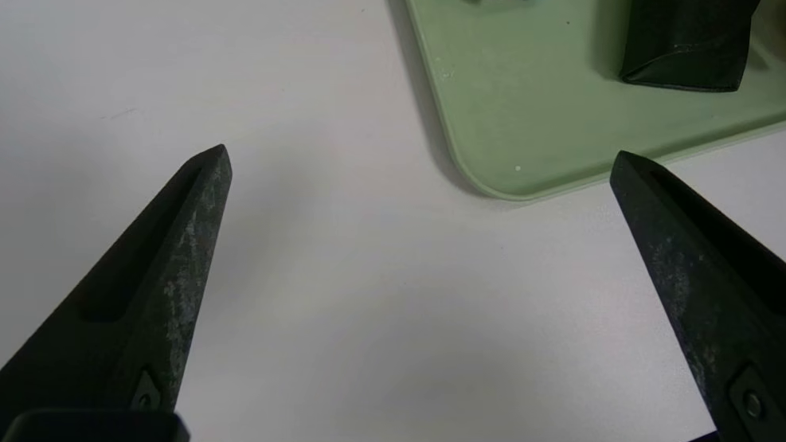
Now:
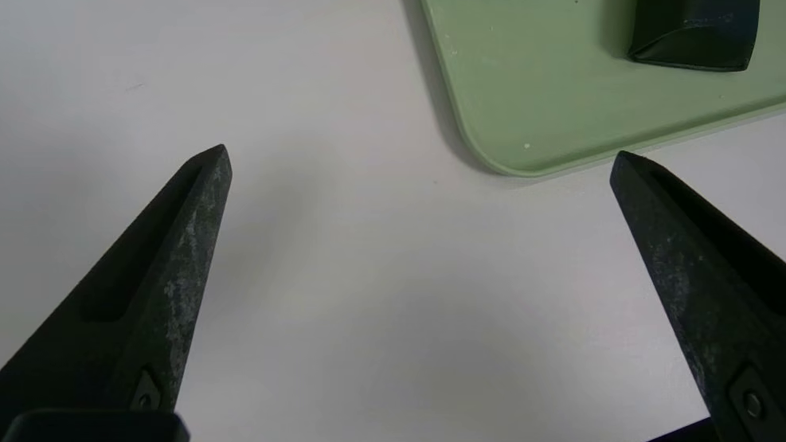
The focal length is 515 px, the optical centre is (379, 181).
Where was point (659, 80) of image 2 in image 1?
[651, 101]
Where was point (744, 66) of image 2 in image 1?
[735, 87]
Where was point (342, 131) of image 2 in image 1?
[332, 153]
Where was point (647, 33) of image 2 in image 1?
[638, 55]
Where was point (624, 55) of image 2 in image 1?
[616, 76]
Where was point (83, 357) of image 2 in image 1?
on the gripper
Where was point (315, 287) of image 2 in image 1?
[305, 308]
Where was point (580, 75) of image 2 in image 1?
[571, 96]
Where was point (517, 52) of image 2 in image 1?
[508, 73]
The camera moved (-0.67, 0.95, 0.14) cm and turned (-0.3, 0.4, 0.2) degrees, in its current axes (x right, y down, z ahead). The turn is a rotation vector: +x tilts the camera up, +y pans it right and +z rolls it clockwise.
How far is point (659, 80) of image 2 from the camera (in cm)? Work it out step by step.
Same point in image 1: (651, 101)
Lens distortion: small
With the camera's turn undone = (651, 101) rotated by (0.3, -0.4, -0.2) degrees = (646, 98)
Parallax in y = 98 - 80 = 18 px
Pixels from centre = 98 - 181 = -83 px
Depth = (focal length * move down - pixels from centre * move ahead) / parallax = (515 * 0.95 - (-83) * 0.14) / 18 = (489.25 - (-11.62)) / 18 = 500.87 / 18 = 27.8 cm
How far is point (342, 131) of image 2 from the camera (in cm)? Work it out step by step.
Same point in image 1: (332, 153)
Lens distortion: small
With the camera's turn undone = (332, 153) rotated by (0.3, -0.4, -0.2) degrees = (328, 150)
Parallax in y = 150 - 131 = 19 px
Pixels from centre = 150 - 181 = -31 px
Depth = (focal length * move down - pixels from centre * move ahead) / parallax = (515 * 0.95 - (-31) * 0.14) / 19 = (489.25 - (-4.34)) / 19 = 493.59 / 19 = 26.0 cm
